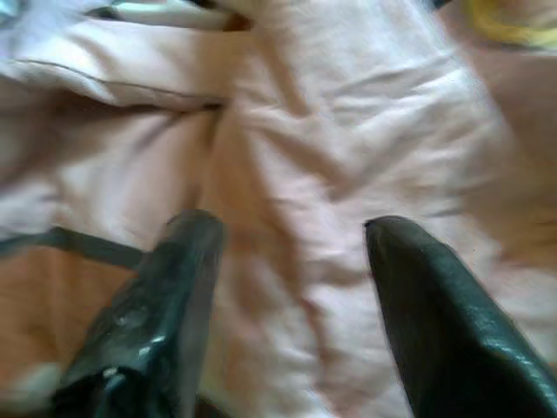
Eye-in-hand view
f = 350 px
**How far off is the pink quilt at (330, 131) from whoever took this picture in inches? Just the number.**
7

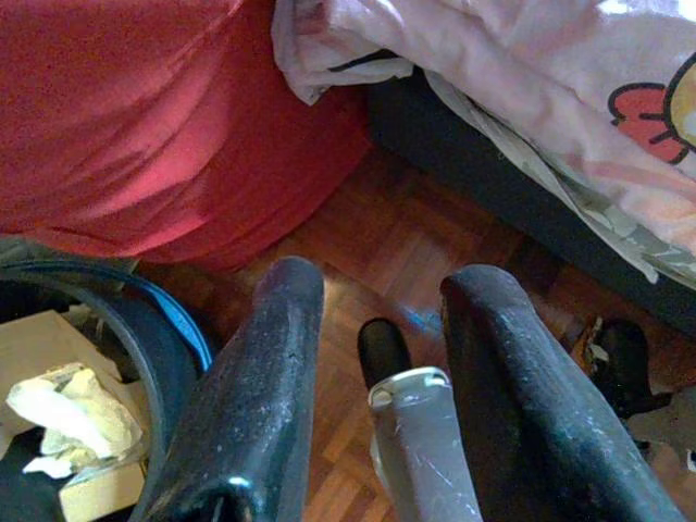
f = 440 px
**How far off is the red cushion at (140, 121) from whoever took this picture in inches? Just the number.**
12

